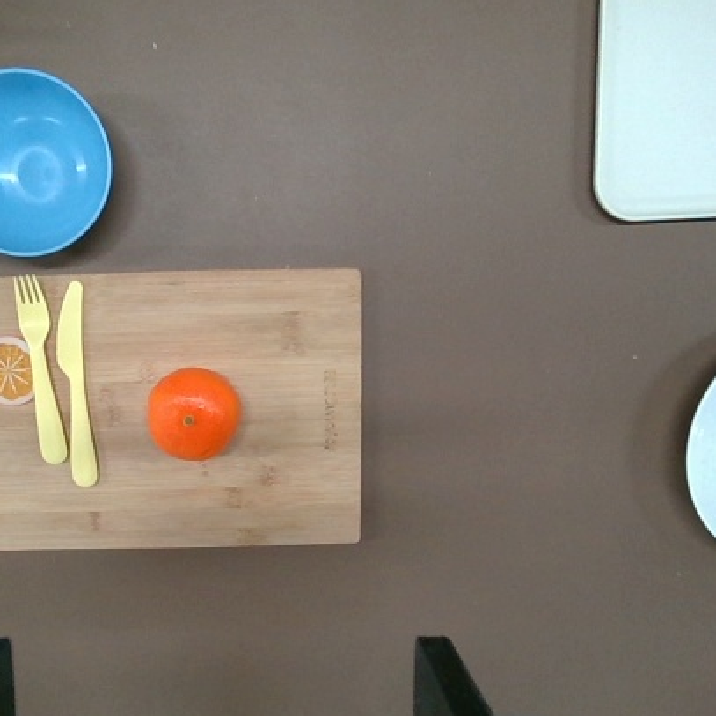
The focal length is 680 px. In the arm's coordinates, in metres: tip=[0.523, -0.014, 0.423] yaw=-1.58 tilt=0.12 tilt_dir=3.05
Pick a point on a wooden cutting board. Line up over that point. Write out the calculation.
Wooden cutting board: pixel (278, 333)
Spot straight below the gripper: (251, 365)
Gap right in the image: about 0.024 m
Gap up in the image: about 0.026 m
Image right, in the arm's axes = (cos(yaw), sin(yaw)) = (cos(-1.58), sin(-1.58)) = (-0.009, -1.000)
Image up, in the arm's axes = (-sin(yaw), cos(yaw)) = (1.000, -0.009)
Move = gap right * image right + gap up * image up = 0.024 * (-0.009, -1.000) + 0.026 * (1.000, -0.009) = (0.026, -0.024) m
Goal = tip + move = (0.523, -0.014) + (0.026, -0.024) = (0.549, -0.038) m
Length of the move = sqrt(0.026^2 + (-0.024)^2) = 0.035 m
Lined up already (within 0.02 m)? 0.035 >= 0.02, so no
